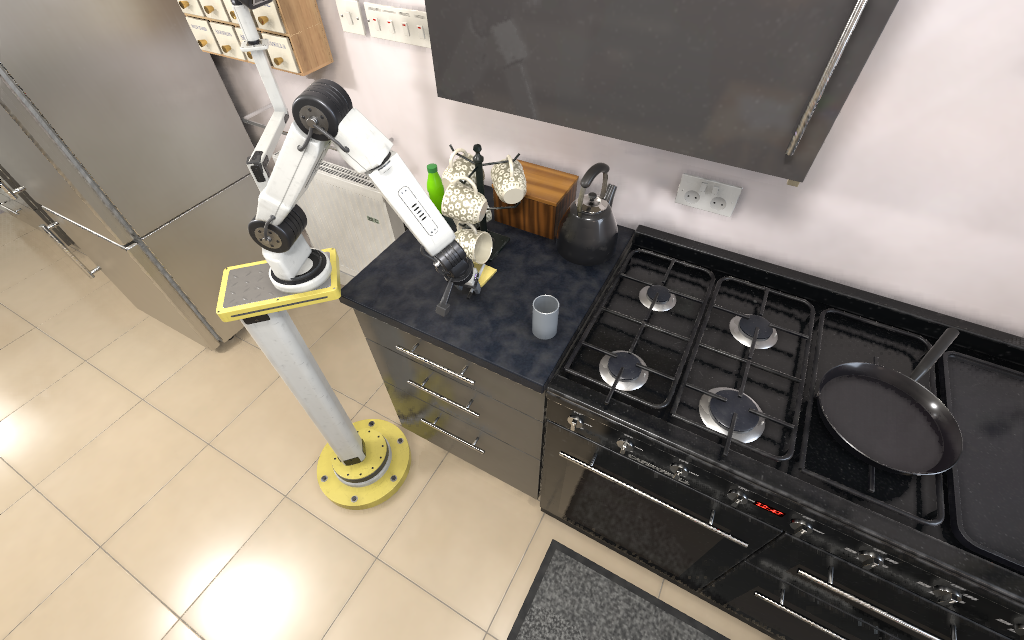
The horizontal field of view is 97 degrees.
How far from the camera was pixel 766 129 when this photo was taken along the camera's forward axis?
703mm

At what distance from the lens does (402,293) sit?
1179mm

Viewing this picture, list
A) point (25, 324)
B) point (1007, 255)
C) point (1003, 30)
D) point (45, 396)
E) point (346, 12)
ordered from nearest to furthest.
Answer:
1. point (1003, 30)
2. point (1007, 255)
3. point (346, 12)
4. point (45, 396)
5. point (25, 324)

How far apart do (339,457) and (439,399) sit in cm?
55.2

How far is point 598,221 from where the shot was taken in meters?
1.160

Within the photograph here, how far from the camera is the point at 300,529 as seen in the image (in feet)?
5.463

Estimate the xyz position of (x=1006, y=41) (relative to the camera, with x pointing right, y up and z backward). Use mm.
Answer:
(811, 457, -742)

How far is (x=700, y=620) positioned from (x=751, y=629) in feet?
0.517

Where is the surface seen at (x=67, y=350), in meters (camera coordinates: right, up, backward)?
(-2.196, -0.151, -2.235)

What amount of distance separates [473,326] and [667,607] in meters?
1.171

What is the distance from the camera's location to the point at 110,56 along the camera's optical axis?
1.452m

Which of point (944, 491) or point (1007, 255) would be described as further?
point (1007, 255)

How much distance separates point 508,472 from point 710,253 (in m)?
0.935

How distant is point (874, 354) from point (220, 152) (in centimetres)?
233.1

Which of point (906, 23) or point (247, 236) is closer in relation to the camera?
point (906, 23)

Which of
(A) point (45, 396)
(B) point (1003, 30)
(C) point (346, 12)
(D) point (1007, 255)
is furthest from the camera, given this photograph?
(A) point (45, 396)

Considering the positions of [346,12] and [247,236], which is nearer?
[346,12]

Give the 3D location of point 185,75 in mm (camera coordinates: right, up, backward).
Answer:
(-1194, 894, -1655)

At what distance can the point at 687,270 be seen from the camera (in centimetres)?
125.5

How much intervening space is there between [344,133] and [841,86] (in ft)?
2.423

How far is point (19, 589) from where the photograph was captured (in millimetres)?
1551

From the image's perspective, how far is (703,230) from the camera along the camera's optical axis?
1235mm

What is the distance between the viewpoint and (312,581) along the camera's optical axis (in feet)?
5.096
